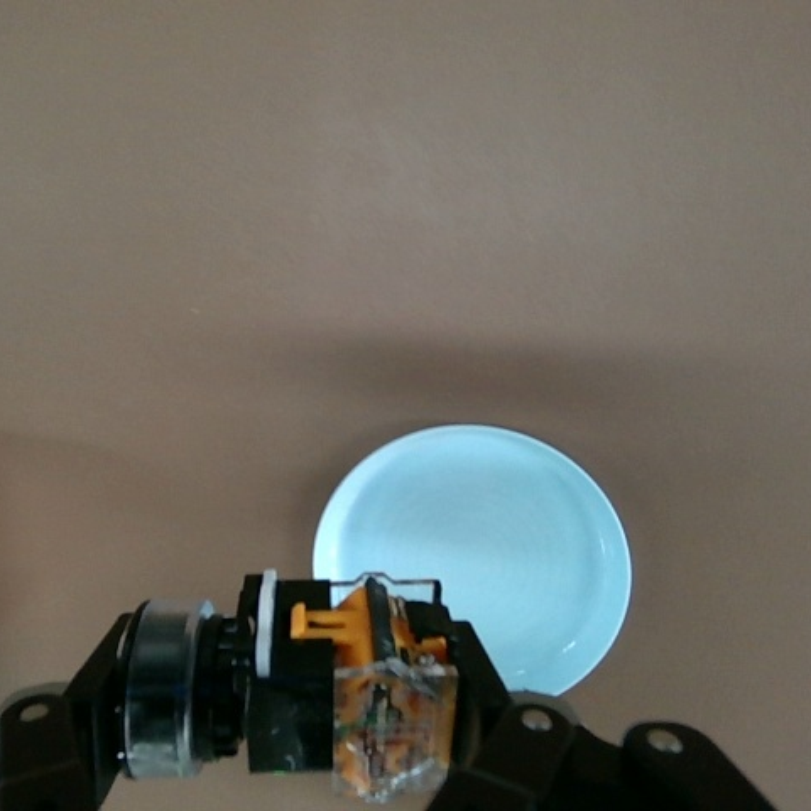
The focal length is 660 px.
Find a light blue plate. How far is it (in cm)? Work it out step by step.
Location: (478, 507)
Edge pixels: (356, 467), (623, 620)
Span in the image = √((623 - 356)² + (620 - 467)²) = 308 px
True span ≈ 17.8 cm
Distance = focal length × true span / span in the image = 660 × 17.8 / 308 = 38.1 cm
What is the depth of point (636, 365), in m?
0.36
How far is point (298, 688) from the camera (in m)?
0.12
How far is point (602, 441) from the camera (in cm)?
37.6
